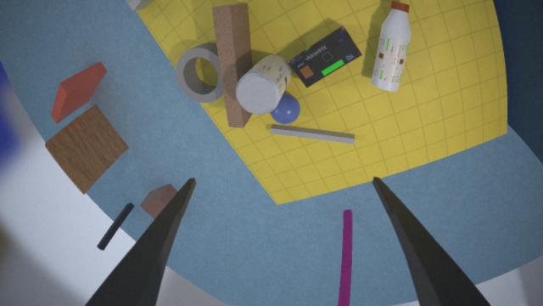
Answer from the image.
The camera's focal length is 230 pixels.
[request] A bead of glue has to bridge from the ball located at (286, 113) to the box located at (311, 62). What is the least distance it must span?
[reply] About 0.035 meters
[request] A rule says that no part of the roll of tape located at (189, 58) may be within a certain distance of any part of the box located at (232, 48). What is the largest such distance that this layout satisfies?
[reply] About 0.005 meters
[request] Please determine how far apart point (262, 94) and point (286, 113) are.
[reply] About 0.092 meters
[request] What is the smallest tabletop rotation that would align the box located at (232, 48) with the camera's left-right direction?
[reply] About 87 degrees
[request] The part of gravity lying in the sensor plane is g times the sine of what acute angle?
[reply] About 40 degrees
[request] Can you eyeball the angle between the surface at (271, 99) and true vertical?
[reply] About 89 degrees
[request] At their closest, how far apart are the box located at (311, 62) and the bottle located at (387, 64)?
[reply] About 0.027 meters
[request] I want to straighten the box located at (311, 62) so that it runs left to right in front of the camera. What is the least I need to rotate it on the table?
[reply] About 39 degrees
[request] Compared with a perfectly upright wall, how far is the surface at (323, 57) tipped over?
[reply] About 90 degrees
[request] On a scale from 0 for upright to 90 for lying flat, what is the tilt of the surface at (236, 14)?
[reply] About 0 degrees
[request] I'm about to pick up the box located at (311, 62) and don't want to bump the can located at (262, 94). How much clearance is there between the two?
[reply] About 0.010 meters
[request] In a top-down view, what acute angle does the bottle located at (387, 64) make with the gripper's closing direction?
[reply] About 87 degrees
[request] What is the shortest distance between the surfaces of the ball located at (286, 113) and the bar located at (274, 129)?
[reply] About 0.025 meters
